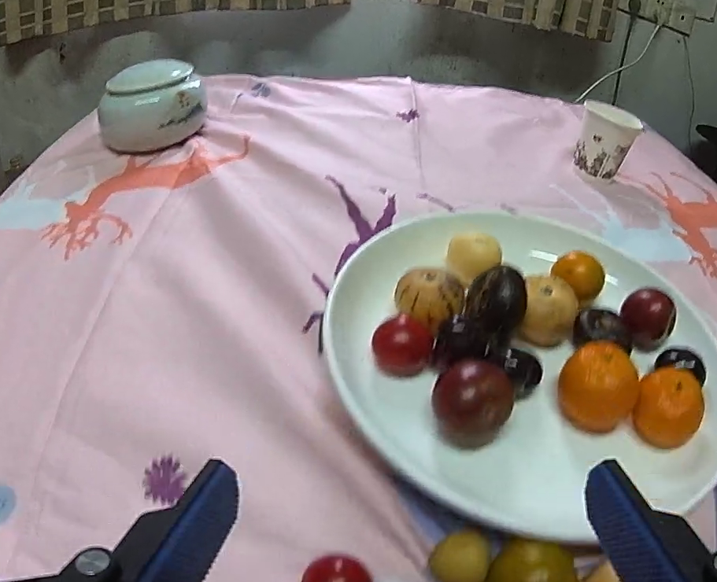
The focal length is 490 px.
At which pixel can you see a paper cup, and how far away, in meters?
(605, 140), 0.459 meters

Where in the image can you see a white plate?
(576, 499)

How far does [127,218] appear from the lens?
392 mm

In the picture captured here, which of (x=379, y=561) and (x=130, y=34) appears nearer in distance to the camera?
(x=379, y=561)

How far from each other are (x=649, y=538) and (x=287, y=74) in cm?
122.3

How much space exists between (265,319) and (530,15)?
935mm

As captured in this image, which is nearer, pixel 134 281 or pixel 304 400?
pixel 304 400

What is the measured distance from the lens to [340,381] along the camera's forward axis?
22.5 centimetres

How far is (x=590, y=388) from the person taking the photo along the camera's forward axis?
224 mm

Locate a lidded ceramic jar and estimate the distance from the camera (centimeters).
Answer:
(152, 104), 47.5 centimeters

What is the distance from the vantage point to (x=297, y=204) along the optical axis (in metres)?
0.417

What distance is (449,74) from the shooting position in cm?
112.2

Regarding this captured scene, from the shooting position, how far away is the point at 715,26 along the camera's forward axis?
3.126ft

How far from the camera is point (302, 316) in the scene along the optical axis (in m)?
0.303

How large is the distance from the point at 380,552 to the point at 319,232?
0.834 ft

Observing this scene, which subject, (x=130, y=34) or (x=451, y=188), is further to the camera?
(x=130, y=34)

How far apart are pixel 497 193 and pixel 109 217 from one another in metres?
0.365

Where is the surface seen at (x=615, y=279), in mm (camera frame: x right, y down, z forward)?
(192, -11, 328)

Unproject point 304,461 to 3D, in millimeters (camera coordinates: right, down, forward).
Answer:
(-28, 83, 228)

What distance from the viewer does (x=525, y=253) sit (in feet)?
1.143
